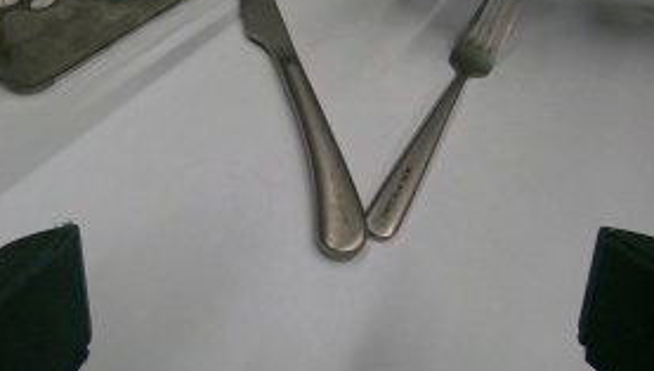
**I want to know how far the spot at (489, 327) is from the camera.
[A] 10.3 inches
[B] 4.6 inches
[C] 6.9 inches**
[C] 6.9 inches

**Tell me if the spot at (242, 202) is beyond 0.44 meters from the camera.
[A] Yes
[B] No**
[B] No

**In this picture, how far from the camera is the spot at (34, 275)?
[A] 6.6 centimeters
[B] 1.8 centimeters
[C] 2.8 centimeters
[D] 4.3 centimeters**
[A] 6.6 centimeters

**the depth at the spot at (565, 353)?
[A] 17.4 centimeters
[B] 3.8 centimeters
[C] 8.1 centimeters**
[A] 17.4 centimeters

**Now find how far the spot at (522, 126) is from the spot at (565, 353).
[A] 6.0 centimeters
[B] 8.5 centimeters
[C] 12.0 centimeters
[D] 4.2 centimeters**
[C] 12.0 centimeters

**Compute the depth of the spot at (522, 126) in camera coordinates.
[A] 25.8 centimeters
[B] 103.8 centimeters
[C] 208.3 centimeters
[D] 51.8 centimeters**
[A] 25.8 centimeters

